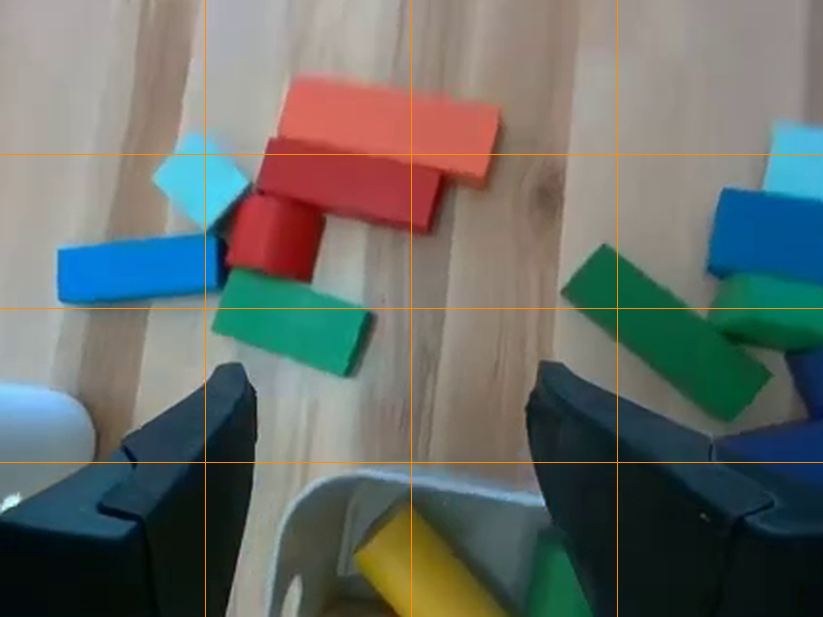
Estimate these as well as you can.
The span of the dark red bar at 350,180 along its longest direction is 7.5 cm.
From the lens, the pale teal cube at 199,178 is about 26.7 cm away.
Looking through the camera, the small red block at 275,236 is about 25.7 cm away.
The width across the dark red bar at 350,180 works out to 2.6 cm.
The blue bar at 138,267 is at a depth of 27.1 cm.
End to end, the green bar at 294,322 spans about 6.3 cm.
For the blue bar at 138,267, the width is 2.7 cm.
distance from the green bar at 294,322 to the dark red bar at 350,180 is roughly 6.2 cm
